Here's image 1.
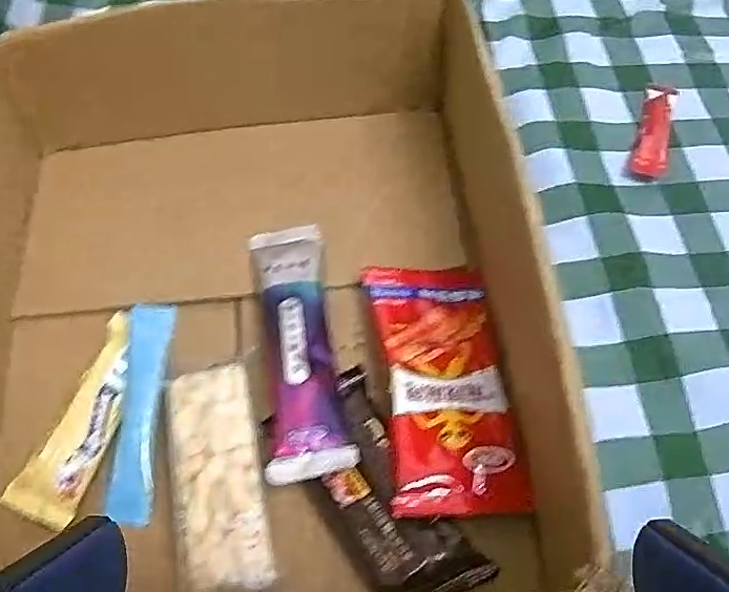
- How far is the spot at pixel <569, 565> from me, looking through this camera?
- roughly 275mm
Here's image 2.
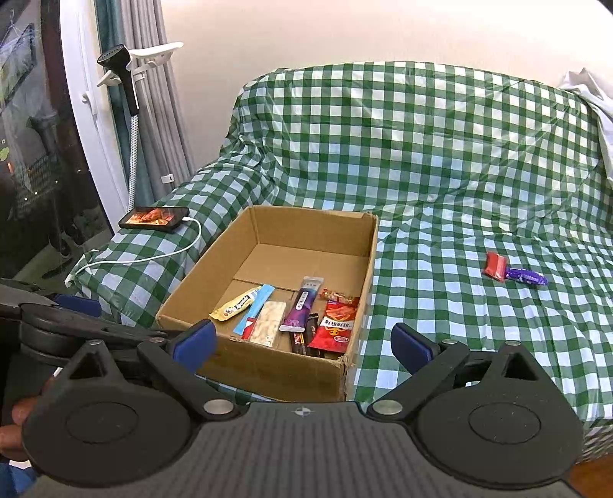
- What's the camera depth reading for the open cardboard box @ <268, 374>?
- roughly 355mm
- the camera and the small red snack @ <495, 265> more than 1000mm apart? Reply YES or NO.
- NO
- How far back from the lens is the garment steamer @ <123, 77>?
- roughly 646mm
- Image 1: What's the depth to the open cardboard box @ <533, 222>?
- roughly 314mm
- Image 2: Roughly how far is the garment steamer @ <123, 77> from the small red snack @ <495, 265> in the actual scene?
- roughly 1180mm
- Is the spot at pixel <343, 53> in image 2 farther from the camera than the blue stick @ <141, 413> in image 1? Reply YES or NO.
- YES
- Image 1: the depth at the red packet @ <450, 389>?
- roughly 366mm
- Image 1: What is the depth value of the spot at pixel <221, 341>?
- roughly 410mm
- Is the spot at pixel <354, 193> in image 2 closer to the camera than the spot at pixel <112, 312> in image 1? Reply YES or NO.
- NO
